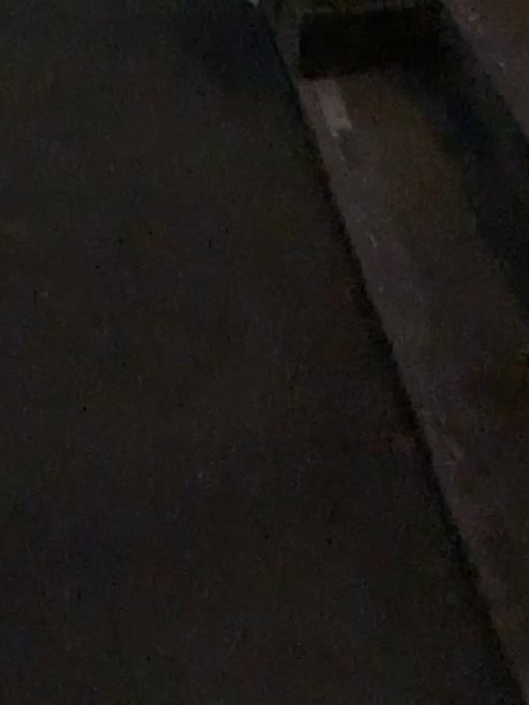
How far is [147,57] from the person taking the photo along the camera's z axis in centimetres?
383

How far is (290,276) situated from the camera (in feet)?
9.27

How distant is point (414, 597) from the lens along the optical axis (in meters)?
2.04

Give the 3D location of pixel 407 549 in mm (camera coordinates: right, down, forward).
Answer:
(209, 289, 2127)

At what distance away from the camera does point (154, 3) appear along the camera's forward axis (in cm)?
419

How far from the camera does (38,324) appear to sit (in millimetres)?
2713

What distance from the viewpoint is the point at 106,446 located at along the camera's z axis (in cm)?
238

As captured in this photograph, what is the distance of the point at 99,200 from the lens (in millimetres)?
3133

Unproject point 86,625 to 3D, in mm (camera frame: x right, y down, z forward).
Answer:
(-251, 386, 2021)

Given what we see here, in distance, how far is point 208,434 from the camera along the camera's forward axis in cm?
240

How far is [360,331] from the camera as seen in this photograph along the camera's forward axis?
264cm
